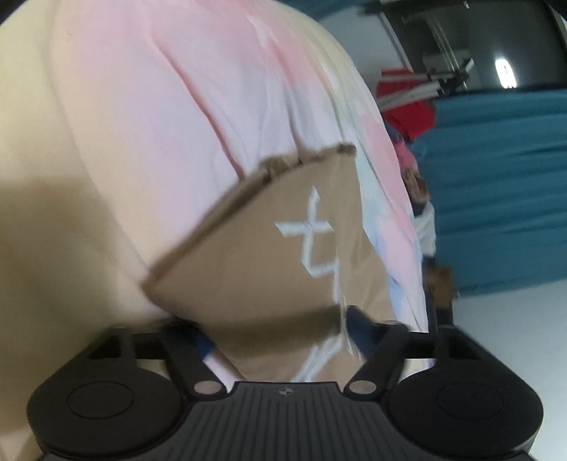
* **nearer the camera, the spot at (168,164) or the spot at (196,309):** The spot at (196,309)
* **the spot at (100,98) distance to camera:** 0.102 meters
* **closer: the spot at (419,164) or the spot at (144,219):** The spot at (144,219)
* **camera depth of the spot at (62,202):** 0.088 meters
